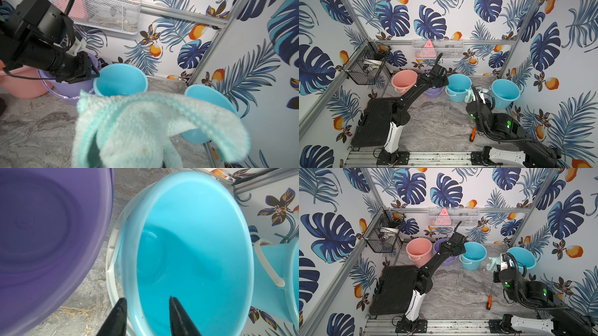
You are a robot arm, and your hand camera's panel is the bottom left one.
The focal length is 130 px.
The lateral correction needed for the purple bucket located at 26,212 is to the left.
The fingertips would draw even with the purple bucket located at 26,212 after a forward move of 14.9 centimetres.
